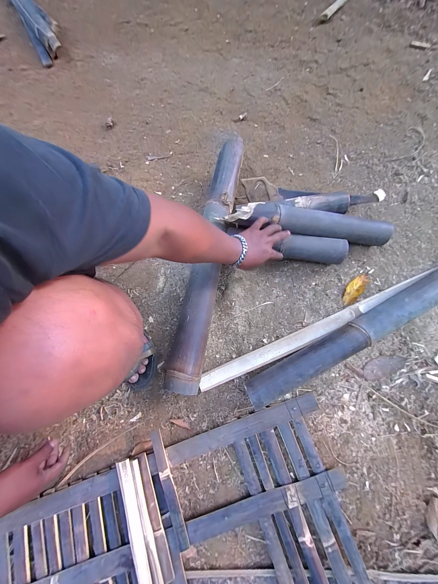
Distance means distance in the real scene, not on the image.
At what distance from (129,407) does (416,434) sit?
0.742 m

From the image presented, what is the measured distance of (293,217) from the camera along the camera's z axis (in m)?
0.540

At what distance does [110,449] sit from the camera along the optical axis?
0.510 m

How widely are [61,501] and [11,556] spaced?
0.170m

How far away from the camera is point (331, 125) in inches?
30.03

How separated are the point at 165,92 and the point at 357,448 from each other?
137.5 cm

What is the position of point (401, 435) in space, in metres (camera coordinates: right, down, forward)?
(0.459, 0.363, 0.512)

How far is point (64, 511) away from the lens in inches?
18.42

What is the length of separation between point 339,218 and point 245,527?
798mm

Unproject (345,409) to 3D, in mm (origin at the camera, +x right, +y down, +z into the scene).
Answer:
(325, 307, 524)

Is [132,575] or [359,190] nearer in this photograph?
[132,575]

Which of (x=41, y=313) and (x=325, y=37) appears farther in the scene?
(x=325, y=37)

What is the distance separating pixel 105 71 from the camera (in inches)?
35.44

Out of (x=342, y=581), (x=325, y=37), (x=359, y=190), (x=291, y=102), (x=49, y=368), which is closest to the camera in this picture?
(x=49, y=368)

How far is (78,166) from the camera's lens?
6.82 inches

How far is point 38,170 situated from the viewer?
137 mm

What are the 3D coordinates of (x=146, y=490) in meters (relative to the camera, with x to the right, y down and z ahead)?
(-0.171, 0.464, 0.457)

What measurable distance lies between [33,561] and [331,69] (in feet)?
5.805

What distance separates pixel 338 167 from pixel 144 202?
0.752 metres

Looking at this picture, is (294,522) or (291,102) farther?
(291,102)

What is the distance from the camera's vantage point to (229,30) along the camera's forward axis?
37.31 inches

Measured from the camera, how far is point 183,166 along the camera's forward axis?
726 millimetres

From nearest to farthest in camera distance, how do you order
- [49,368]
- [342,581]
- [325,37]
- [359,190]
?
[49,368] → [342,581] → [359,190] → [325,37]
